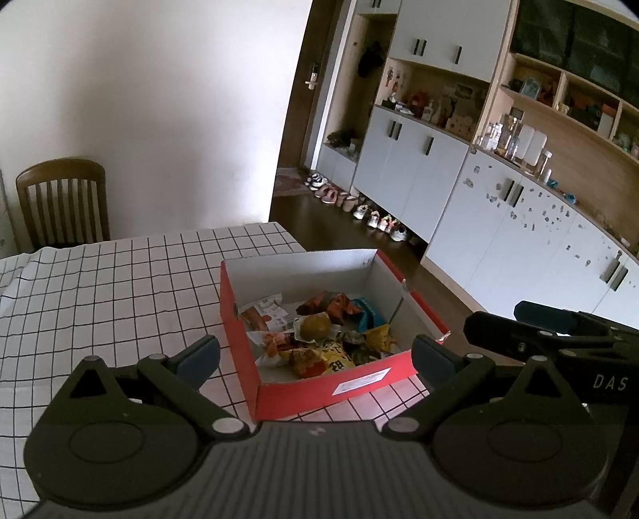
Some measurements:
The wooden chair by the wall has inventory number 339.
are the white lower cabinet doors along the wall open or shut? The white lower cabinet doors are shut.
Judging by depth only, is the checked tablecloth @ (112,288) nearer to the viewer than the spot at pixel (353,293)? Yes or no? yes
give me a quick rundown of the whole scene It's an indoor room with a cloth-covered table in front and a box of packaged snacks on it. A wooden chair stands by the white wall on the left, and shoes are lined up on the dark floor near a door. White cabinets with dark handles and cluttered shelves run along the right side.
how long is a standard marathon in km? About 42.2 km
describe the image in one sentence A black gripper faces a table with a checked cloth, where a box holds assorted wrapped snacks, with white cabinets and a row of shoes behind.
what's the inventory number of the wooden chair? The wooden chair's inventory number is 339.
